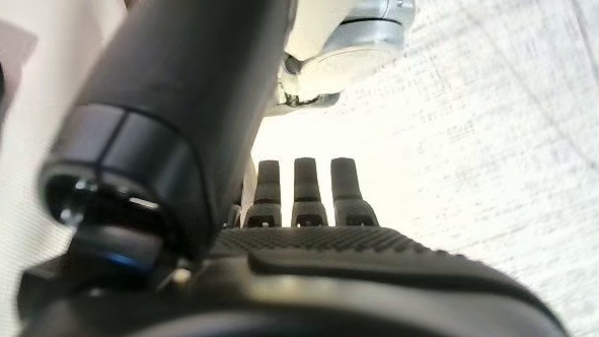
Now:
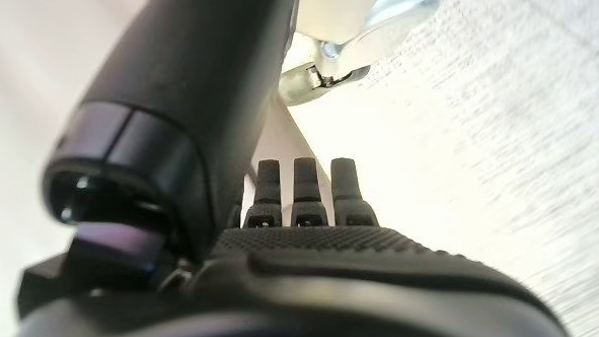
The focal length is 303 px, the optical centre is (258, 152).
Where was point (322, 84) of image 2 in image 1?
[287, 102]
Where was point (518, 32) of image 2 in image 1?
[485, 99]
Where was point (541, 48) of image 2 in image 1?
[504, 120]
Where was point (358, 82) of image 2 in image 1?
[323, 110]
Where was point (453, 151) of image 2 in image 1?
[399, 199]
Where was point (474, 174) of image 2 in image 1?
[414, 226]
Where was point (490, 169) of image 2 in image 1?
[430, 225]
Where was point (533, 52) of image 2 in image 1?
[495, 122]
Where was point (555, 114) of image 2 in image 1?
[504, 187]
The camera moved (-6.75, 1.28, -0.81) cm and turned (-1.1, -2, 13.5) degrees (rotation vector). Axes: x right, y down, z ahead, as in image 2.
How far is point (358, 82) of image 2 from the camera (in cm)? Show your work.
In image 1: (323, 110)
Lens distortion: small
Corrected for the turn = (323, 110) rotated by (1.1, 2, -13.5) degrees = (322, 88)
Shift in x = 322 - 358 = -36 px
Pixels from centre = 322 - 258 = 64 px
Depth = (focal length · move right - pixels from centre · move ahead) / shift = (303 · (-6.75) - 64 · (-0.81)) / (-36) = (-2045.25 - (-51.84)) / (-36) = -1993.41 / (-36) = 55.4 cm
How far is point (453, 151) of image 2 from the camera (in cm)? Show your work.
In image 1: (399, 199)
Lens distortion: small
Corrected for the turn = (399, 199) rotated by (1.1, 2, -13.5) degrees = (418, 158)
Shift in x = 418 - 453 = -35 px
Pixels from centre = 418 - 258 = 160 px
Depth = (focal length · move right - pixels from centre · move ahead) / shift = (303 · (-6.75) - 160 · (-0.81)) / (-35) = (-2045.25 - (-129.6)) / (-35) = -1915.65 / (-35) = 54.7 cm
